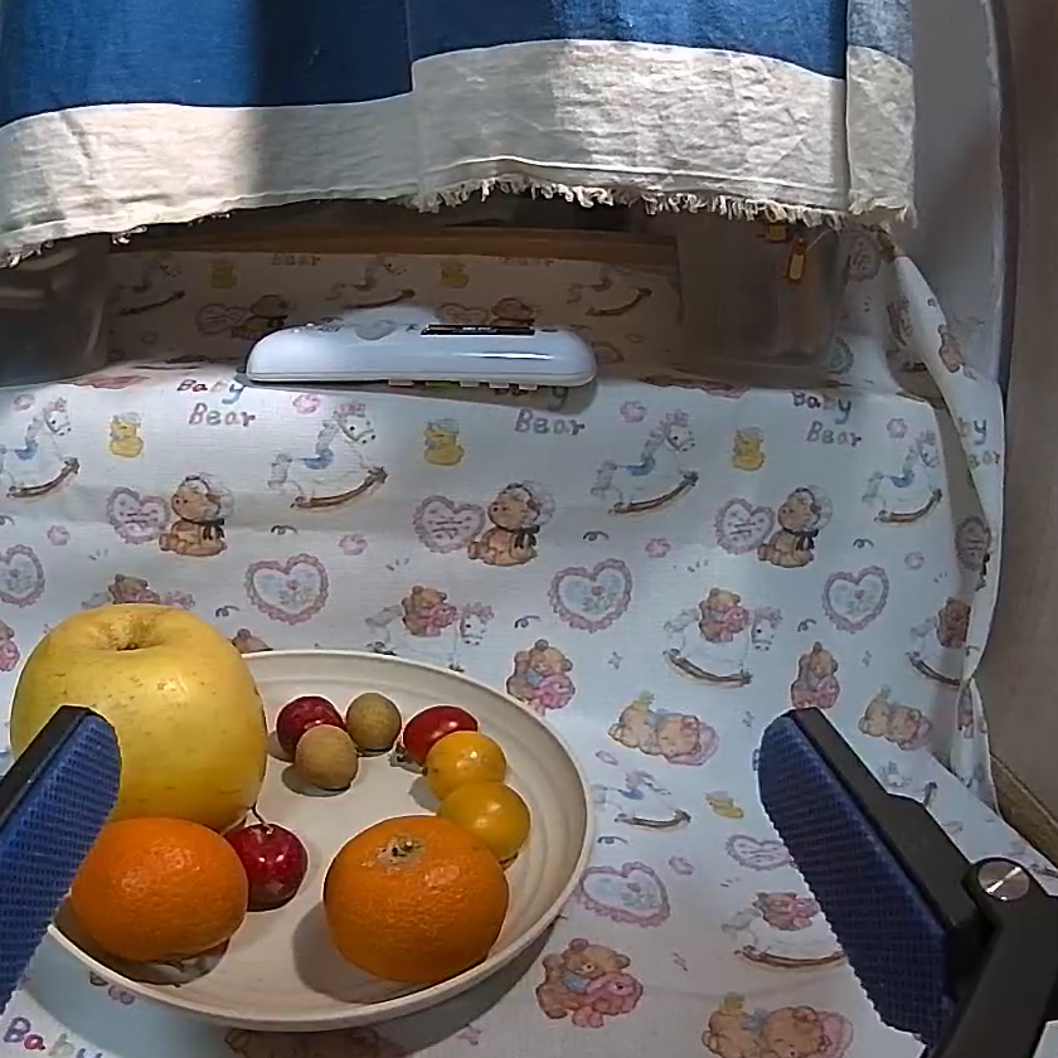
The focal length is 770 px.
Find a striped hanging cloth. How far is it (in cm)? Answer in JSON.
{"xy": [190, 18], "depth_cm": 24.8}
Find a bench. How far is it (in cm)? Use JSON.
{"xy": [694, 547], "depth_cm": 32.9}
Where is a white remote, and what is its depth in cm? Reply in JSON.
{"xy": [423, 360], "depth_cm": 29.8}
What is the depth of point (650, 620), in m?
0.333
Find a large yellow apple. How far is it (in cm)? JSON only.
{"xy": [153, 711], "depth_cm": 20.1}
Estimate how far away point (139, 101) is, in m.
0.238
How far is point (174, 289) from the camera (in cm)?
42.1
